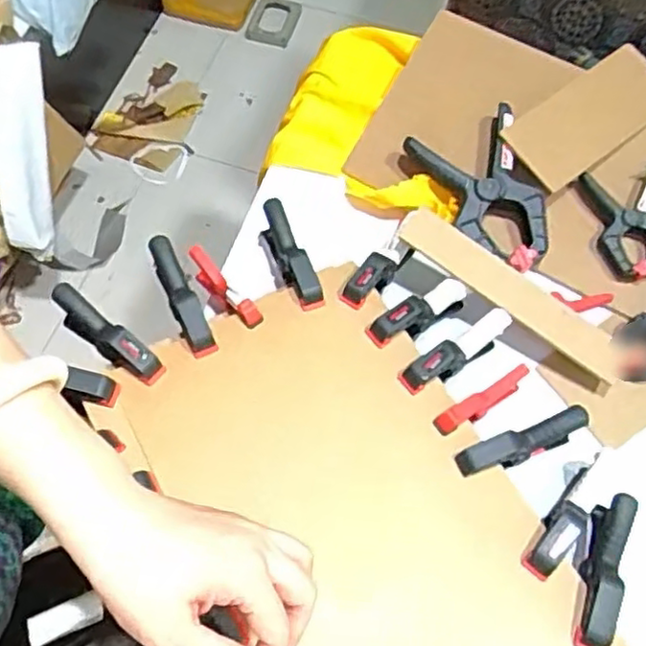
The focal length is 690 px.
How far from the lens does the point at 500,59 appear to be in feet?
2.537

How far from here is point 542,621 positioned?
481 millimetres

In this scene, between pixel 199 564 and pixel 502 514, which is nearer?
pixel 199 564

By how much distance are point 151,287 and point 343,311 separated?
1073 mm

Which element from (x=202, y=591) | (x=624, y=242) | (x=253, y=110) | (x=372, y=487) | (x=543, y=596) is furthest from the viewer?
(x=253, y=110)

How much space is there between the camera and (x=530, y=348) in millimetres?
635

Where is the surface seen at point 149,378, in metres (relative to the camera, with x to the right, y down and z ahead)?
(-0.142, 0.045, 0.563)

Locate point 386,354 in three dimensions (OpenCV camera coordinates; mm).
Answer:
(54, 27, 587)

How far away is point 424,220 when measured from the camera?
62.2 cm

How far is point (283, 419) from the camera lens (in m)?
0.563

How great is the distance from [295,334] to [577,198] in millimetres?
322

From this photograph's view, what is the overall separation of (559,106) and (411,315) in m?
0.295

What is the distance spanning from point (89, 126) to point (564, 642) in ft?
5.288

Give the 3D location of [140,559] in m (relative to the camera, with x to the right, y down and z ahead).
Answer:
(-0.092, 0.119, 0.345)

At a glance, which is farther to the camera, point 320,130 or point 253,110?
point 253,110

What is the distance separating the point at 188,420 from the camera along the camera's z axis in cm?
55.6

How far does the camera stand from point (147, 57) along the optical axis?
5.879ft

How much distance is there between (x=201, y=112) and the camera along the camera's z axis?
68.23 inches

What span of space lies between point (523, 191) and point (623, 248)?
110 mm

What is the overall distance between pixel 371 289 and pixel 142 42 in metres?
1.461

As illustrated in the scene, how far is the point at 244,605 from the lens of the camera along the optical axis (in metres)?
0.350

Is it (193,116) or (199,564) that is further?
(193,116)

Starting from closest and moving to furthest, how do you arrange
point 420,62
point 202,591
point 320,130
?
point 202,591
point 320,130
point 420,62
